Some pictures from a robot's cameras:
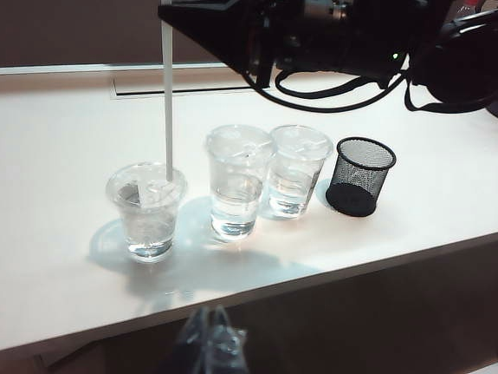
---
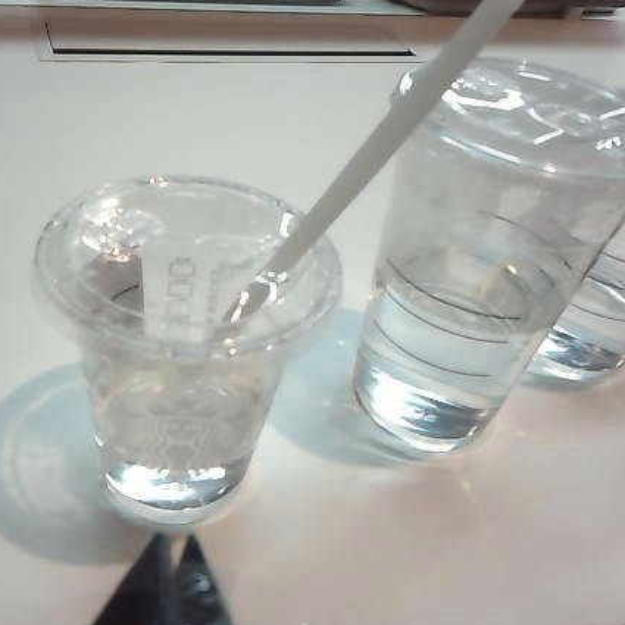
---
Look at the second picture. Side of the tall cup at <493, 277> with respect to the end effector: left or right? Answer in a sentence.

Relative to my fingers, the tall cup at <493, 277> is on my right.

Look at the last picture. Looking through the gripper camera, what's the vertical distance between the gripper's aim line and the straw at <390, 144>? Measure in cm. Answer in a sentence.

The gripper's vertical error to the straw at <390, 144>, expressed in its own frame, is 2.8 cm up.

